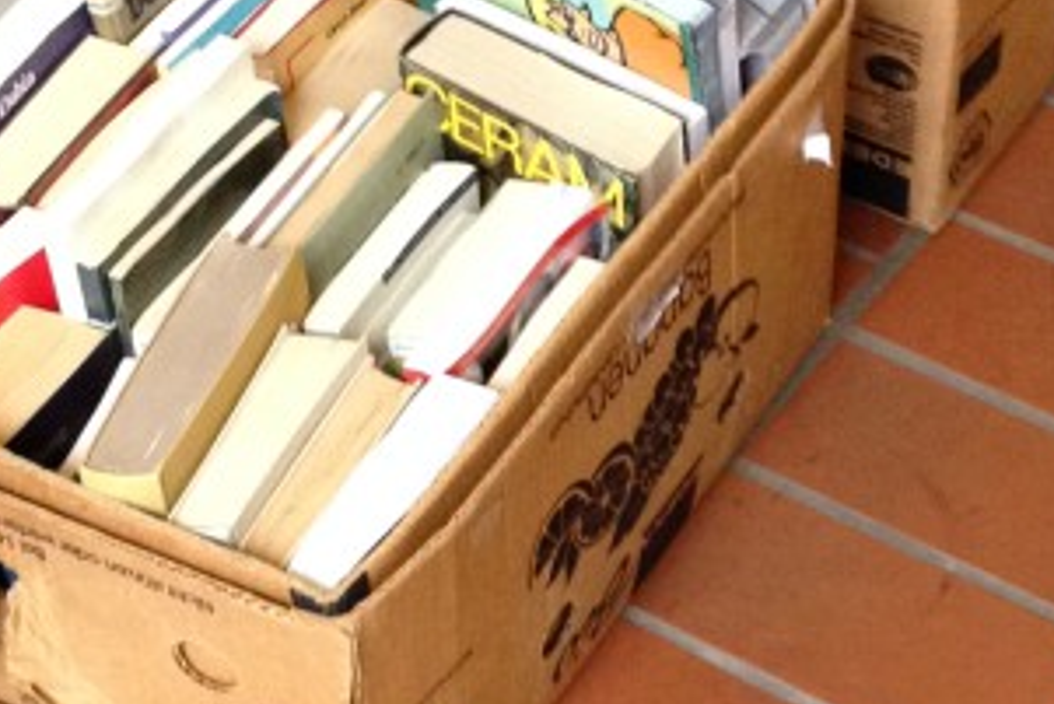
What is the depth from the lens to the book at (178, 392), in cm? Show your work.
Opposite edges: (275, 244), (102, 497)
True span across the line of sight ≈ 19.6 cm
Span in the image = √((275 − 102)² + (497 − 244)²) = 306 px
Focal length ≈ 3140 px
Depth = focal length × true span ÷ span in the image = 3140 × 19.6 ÷ 306 = 201.1 cm
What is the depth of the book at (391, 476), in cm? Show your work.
Opposite edges: (473, 382), (304, 595)
True span across the line of sight ≈ 17.0 cm
Span in the image = √((473 − 304)² + (595 − 382)²) = 272 px
Depth = focal length × true span ÷ span in the image = 3140 × 17.0 ÷ 272 = 196.2 cm
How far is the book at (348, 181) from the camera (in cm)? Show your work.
Opposite edges: (431, 103), (294, 260)
True span across the line of sight ≈ 14.3 cm
Span in the image = √((431 − 294)² + (260 − 103)²) = 208 px
Depth = focal length × true span ÷ span in the image = 3140 × 14.3 ÷ 208 = 215.9 cm
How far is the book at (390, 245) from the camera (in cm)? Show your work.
Opposite edges: (472, 167), (331, 336)
True span across the line of sight ≈ 14.8 cm
Span in the image = √((472 − 331)² + (336 − 167)²) = 220 px
Depth = focal length × true span ÷ span in the image = 3140 × 14.8 ÷ 220 = 211.2 cm
